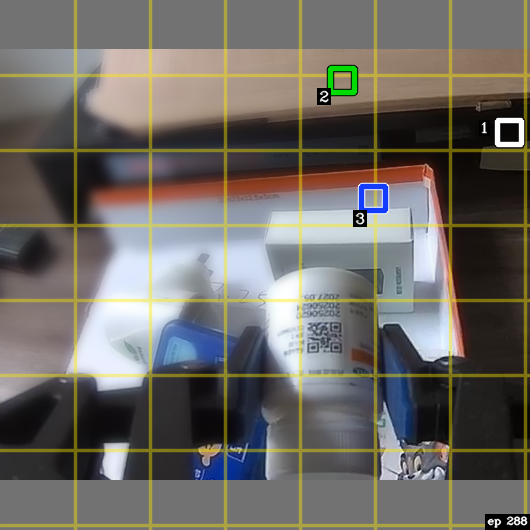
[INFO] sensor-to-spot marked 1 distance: 13.5 in.
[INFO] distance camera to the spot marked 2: 12.5 in.
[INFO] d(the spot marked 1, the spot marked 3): 4.3 in.
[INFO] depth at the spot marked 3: 13.3 in.
